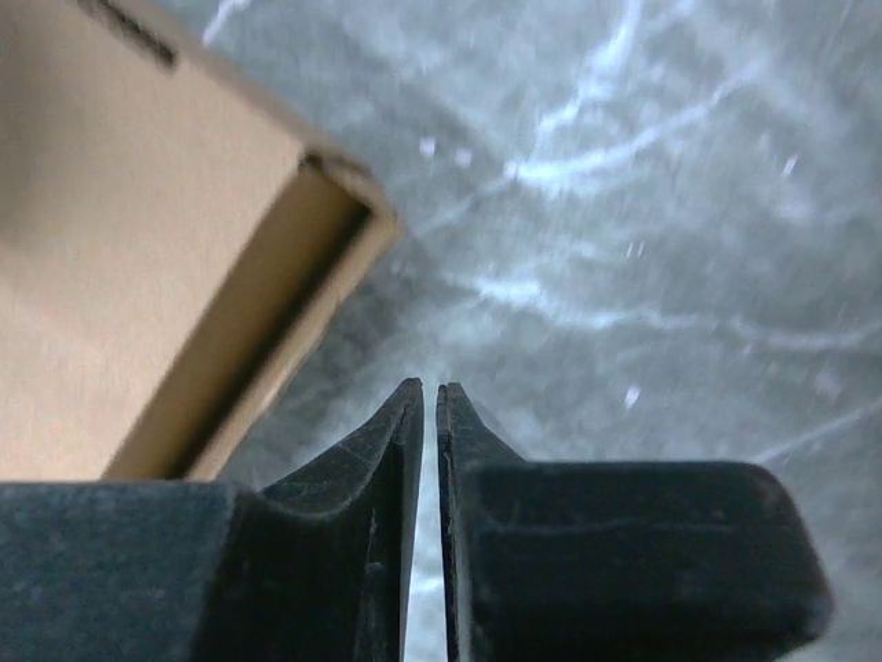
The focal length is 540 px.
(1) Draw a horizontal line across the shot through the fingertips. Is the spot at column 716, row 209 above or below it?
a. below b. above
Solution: b
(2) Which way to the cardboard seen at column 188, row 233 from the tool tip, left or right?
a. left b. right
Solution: a
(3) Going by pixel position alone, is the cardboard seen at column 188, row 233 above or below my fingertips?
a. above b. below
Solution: a
